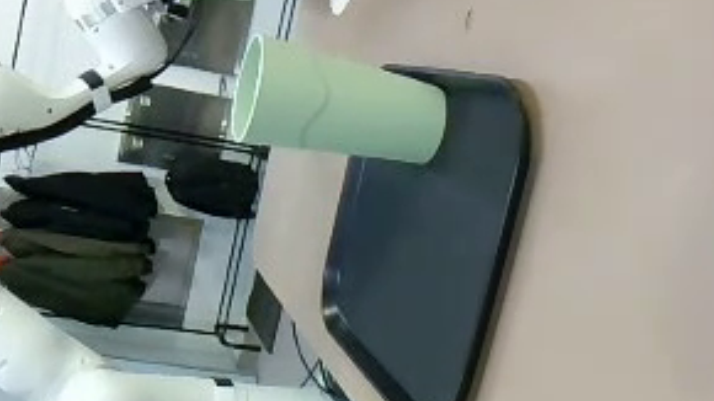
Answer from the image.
The width across the placed cup at column 304, row 97 works out to 7 cm.
The longest visible dimension of the placed cup at column 304, row 97 is 17 cm.
